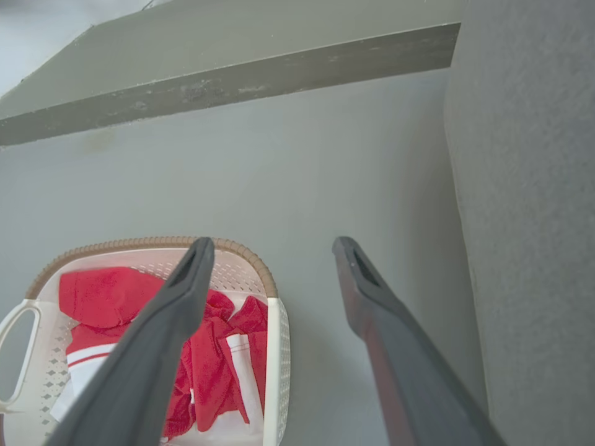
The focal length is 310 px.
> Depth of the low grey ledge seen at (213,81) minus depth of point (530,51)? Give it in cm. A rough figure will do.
Roughly 34 cm.
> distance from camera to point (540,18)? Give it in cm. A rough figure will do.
Roughly 16 cm.
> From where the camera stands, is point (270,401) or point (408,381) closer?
Point (408,381).
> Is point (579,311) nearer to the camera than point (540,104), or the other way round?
Point (579,311).
